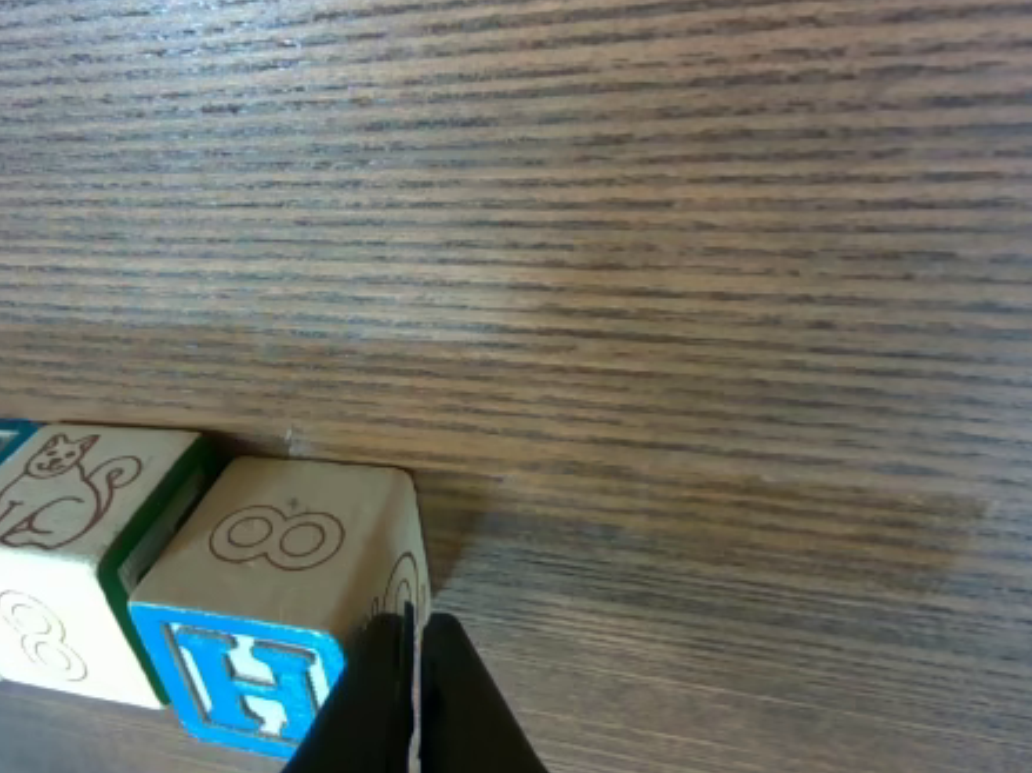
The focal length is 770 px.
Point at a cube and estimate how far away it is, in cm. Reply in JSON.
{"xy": [290, 560], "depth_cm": 9.7}
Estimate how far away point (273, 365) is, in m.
0.11
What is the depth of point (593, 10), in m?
0.07
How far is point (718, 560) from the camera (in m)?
0.10
